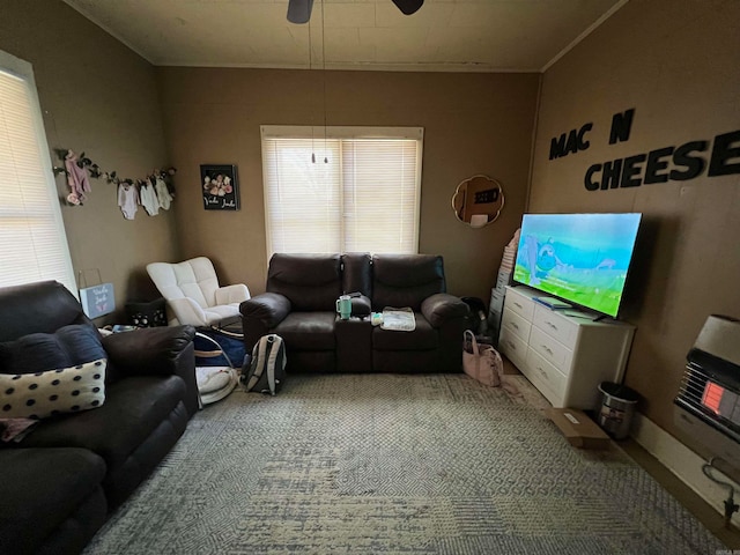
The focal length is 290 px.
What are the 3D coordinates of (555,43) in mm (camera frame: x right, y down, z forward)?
(1654, -2087, 2576)

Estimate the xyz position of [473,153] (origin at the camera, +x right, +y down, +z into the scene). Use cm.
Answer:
(116, -140, 325)

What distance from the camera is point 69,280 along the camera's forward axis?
7.02 ft

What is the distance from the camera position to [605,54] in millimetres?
2207

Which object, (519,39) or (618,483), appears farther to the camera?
(519,39)

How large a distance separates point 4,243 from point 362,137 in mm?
2909

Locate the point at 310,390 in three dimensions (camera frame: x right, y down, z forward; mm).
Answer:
(-485, 919, 2355)

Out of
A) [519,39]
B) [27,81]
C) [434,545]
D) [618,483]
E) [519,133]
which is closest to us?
[434,545]

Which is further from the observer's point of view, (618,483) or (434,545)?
(618,483)

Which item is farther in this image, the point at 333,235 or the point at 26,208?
the point at 333,235

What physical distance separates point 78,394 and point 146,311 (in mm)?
1361

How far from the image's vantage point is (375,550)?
3.96 feet

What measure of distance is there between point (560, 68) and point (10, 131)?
4.28m

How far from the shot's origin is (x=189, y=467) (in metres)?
1.61

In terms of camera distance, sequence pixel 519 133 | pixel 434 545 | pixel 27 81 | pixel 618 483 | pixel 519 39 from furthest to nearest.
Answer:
pixel 519 133
pixel 519 39
pixel 27 81
pixel 618 483
pixel 434 545

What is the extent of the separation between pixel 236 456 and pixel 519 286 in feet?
9.19

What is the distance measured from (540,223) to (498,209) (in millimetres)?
843

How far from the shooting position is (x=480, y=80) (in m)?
3.07

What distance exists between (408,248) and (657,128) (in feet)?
7.27

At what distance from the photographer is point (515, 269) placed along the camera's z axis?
9.51 feet

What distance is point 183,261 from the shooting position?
130 inches

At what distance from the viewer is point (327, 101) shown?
311 cm

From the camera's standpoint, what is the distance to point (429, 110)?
3150 mm
